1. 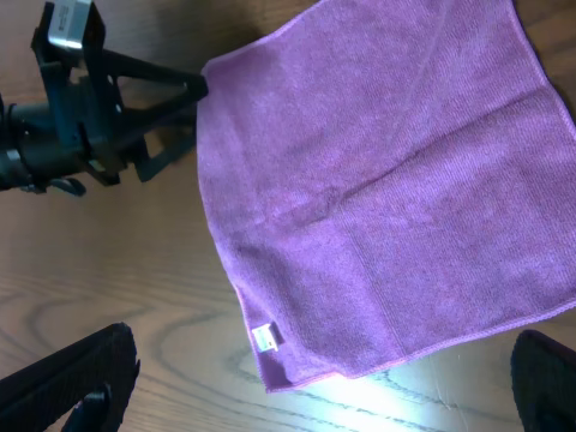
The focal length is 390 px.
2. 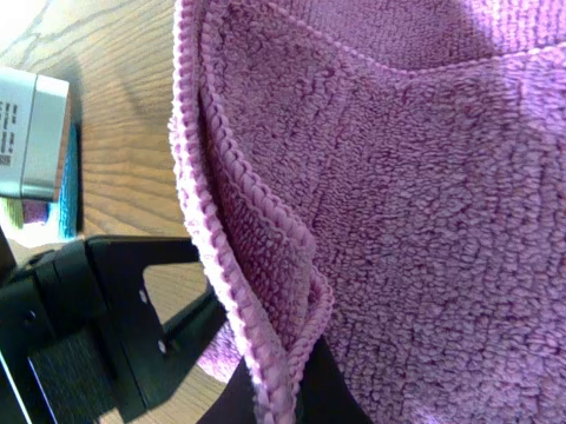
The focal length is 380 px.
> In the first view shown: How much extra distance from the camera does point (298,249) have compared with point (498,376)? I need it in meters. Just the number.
0.071
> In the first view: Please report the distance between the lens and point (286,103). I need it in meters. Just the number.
0.330
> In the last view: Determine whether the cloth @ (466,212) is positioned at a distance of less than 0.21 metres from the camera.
Yes
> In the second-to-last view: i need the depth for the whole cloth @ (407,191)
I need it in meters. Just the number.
0.283
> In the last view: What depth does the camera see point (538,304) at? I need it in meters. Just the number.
0.109
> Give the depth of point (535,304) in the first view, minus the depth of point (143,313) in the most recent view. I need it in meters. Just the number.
0.099
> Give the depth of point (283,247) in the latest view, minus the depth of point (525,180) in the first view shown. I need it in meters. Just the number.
-0.162
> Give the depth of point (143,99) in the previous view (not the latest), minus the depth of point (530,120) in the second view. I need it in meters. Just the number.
0.294
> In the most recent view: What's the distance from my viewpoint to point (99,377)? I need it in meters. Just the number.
0.123
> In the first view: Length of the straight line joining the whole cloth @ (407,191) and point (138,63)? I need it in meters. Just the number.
0.216
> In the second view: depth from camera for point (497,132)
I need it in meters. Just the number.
0.119
